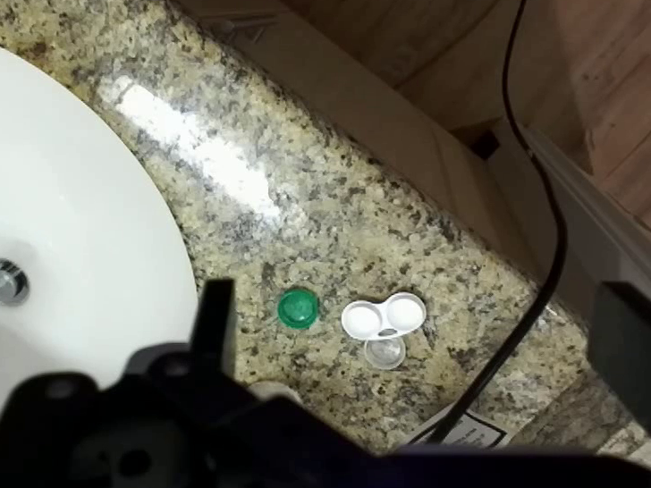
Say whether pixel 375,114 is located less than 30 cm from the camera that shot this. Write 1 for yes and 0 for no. 0
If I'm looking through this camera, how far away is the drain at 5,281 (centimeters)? 53.4 cm.
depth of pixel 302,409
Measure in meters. 0.098 m or so.
